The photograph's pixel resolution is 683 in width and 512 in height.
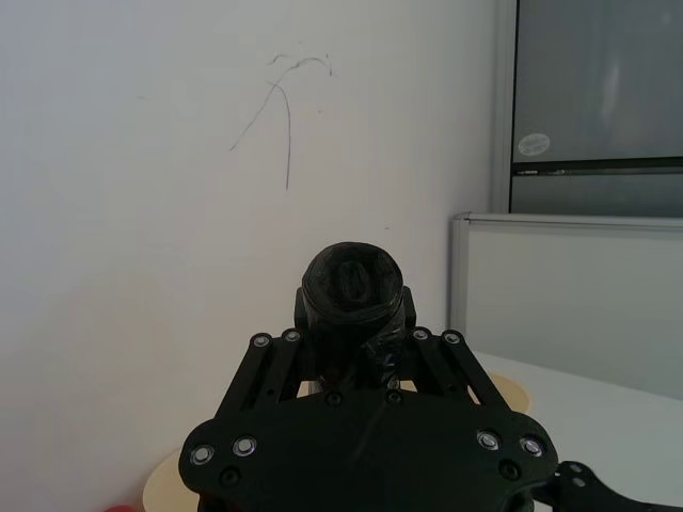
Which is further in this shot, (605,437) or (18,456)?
(605,437)

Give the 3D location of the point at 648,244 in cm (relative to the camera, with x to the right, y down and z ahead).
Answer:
(50.2, -0.8, 68.5)

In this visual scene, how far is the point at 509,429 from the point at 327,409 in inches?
1.89

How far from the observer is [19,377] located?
11.46 inches

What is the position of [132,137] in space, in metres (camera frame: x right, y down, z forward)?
(-0.164, -0.088, 0.326)

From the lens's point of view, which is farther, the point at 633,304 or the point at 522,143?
the point at 522,143

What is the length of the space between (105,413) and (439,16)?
2.426 feet

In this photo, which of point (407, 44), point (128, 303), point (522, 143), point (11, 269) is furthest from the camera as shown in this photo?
point (522, 143)

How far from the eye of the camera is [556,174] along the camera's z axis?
38.27 inches

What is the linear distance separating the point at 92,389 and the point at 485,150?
2.917 ft

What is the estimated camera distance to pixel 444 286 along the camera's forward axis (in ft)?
2.850

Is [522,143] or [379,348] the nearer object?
[379,348]

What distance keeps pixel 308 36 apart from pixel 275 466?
0.469 metres

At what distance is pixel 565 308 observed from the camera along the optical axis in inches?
30.30

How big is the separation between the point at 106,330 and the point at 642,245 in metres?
0.776

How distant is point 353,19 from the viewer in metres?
0.526

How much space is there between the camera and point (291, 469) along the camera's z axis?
97 millimetres

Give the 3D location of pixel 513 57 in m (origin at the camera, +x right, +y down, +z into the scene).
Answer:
(0.403, -0.455, 0.987)

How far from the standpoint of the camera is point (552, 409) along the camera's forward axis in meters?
0.595

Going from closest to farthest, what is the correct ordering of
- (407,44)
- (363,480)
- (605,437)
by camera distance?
1. (363,480)
2. (605,437)
3. (407,44)

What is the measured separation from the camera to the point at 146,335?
14.48 inches

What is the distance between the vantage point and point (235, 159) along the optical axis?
406 mm

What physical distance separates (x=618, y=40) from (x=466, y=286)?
0.604 m
